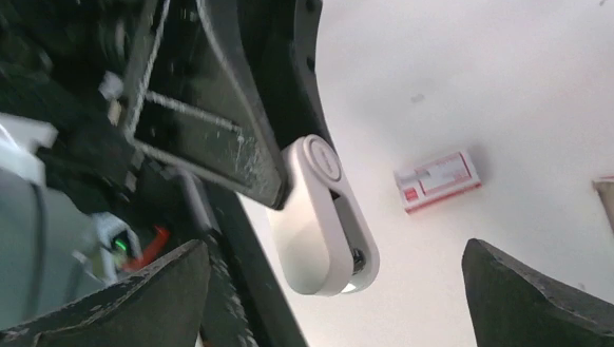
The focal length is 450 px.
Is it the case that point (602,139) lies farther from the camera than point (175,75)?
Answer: yes
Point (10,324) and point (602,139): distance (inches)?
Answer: around 25.0 inches
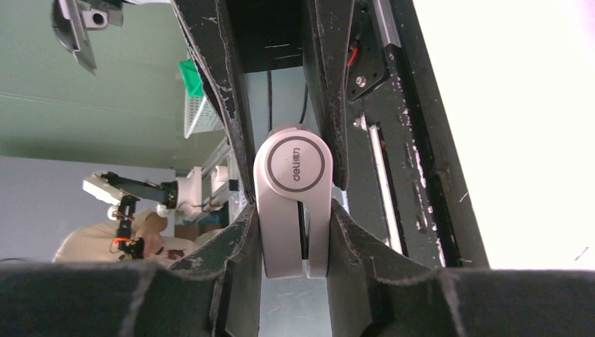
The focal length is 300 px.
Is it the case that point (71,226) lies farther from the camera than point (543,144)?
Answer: yes
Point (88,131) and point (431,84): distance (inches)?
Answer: around 67.0 inches
